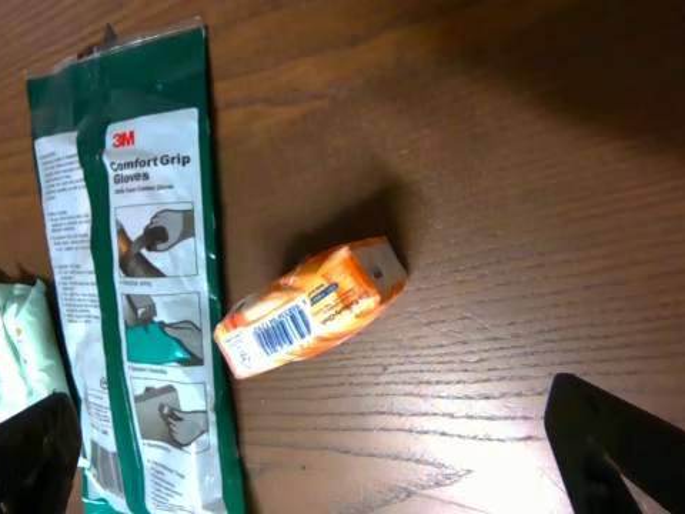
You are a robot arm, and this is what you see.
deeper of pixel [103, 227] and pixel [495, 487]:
pixel [103, 227]
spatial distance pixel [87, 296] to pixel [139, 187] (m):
0.081
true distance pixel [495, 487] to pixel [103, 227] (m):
0.238
